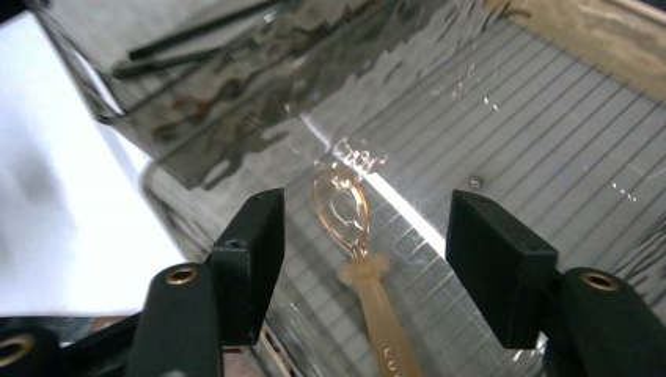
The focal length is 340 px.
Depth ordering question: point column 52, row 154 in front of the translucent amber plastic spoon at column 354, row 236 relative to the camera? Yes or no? no
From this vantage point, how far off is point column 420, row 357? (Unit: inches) 6.2 inches
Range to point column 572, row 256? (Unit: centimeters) 16.7 centimeters
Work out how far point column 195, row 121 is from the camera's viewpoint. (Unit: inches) 6.8 inches
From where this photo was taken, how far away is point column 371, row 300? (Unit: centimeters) 16.2 centimeters
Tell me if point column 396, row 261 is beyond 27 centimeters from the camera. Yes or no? no
